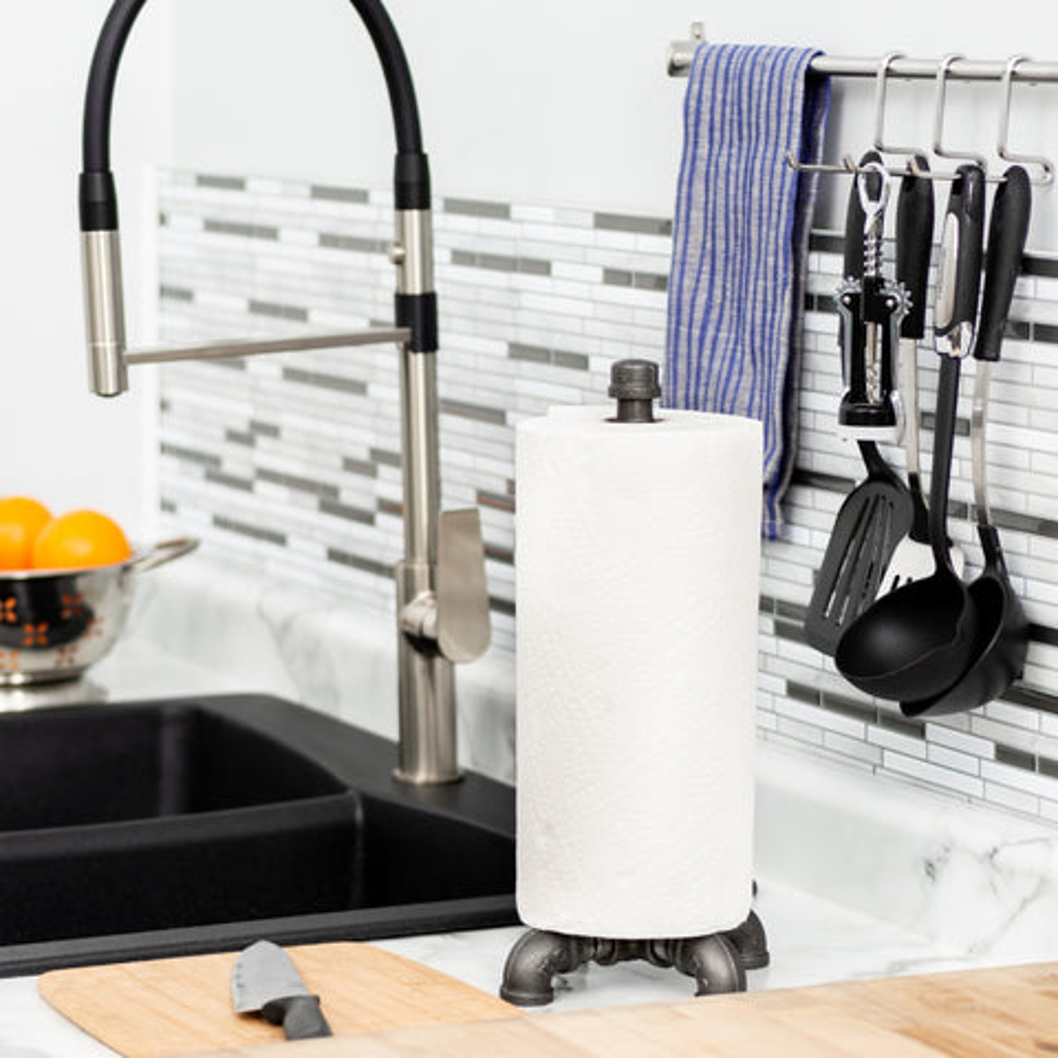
Question: Work out how far the blue striped kitchen towel located at (746, 243) is from the black slotted spoon located at (867, 501). In m, please.
Answer: The distance is about 0.18 m.

Question: Work out how far the kitchen utensil located at (995, 576) is from the paper towel holder located at (664, 953). In m, please.
Answer: The distance is about 0.29 m.

Question: Work out how far the knife located at (276, 992) is from the spot at pixel (810, 305). In m, please.
Answer: The distance is about 0.55 m.

